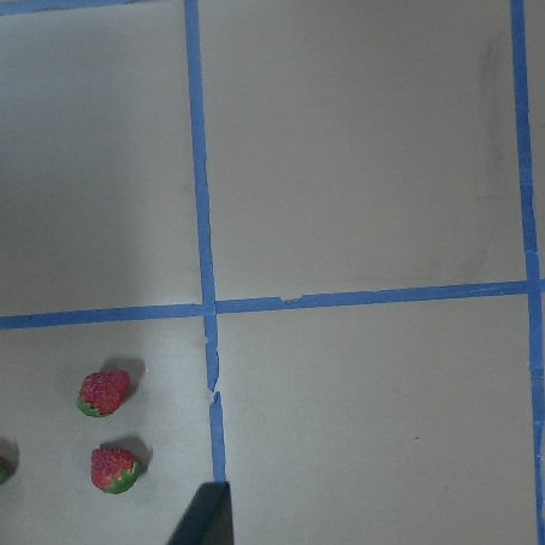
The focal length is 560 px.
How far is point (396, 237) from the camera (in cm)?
41.7
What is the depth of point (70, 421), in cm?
42.5
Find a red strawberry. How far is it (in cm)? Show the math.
Location: (104, 391)
Opposite edges: (103, 372), (103, 415)
Size in the image = 415 − 372 = 43 px
True size ≈ 3.1 cm
Distance from the camera = focal length × true size ÷ size in the image = 560 × 3.1 ÷ 43 = 40.4 cm
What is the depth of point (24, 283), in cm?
42.3
